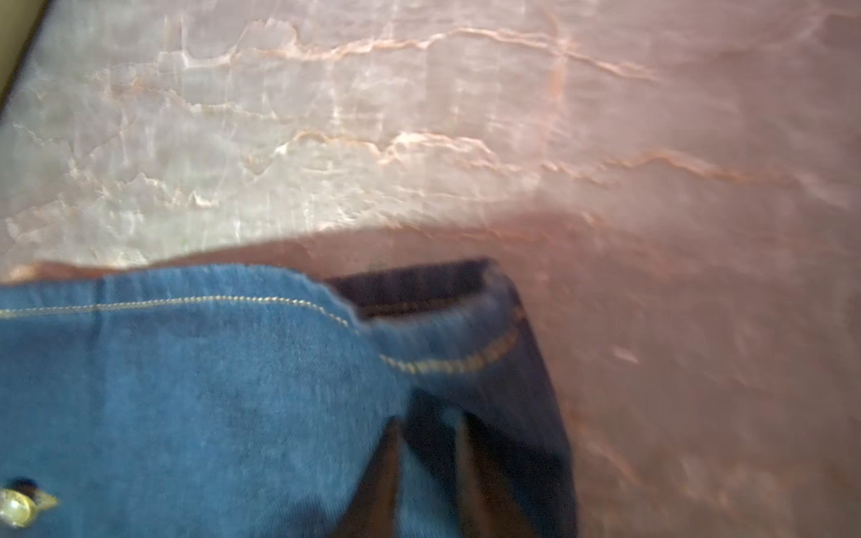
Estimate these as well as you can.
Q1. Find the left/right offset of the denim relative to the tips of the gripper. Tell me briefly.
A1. From here, 8.8 centimeters left.

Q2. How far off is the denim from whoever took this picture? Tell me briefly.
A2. Estimated at 11.8 centimeters.

